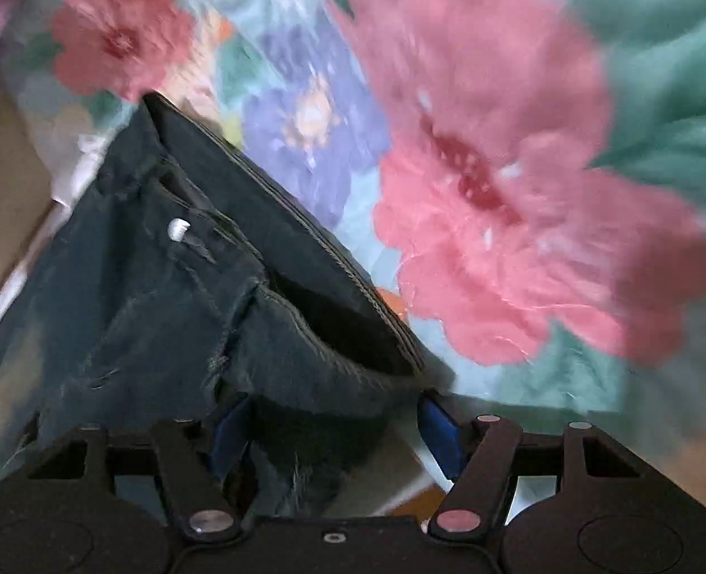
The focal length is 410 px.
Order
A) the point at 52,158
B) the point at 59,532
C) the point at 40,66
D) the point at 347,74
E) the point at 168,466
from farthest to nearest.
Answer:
the point at 52,158 > the point at 40,66 > the point at 347,74 > the point at 168,466 > the point at 59,532

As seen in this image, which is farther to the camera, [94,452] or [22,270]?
[22,270]

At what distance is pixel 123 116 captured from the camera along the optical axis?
1.326 ft

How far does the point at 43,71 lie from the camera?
1.022 ft

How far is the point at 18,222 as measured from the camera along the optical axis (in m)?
0.428

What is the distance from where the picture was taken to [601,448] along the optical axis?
0.254 ft

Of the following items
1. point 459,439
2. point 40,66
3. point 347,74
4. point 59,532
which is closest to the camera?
point 59,532

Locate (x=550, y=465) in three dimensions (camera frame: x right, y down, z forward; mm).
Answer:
(46, 40, 83)

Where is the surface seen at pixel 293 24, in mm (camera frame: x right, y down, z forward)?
(-36, -168, 230)

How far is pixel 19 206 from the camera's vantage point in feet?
1.359

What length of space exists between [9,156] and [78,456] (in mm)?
496

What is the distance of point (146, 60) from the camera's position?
0.364 meters

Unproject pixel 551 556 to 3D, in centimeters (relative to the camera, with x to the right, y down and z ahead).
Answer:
(2.8, 3.7, 4.5)

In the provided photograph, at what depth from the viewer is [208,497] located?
0.198 feet

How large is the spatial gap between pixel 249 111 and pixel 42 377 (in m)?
0.308

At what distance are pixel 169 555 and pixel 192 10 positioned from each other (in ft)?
1.495

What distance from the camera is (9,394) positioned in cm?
33.7

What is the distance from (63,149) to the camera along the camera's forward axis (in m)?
0.401

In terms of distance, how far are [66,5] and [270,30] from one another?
9.92 inches

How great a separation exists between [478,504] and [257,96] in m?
0.295

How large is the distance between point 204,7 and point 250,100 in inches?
6.56

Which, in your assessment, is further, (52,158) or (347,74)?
(52,158)
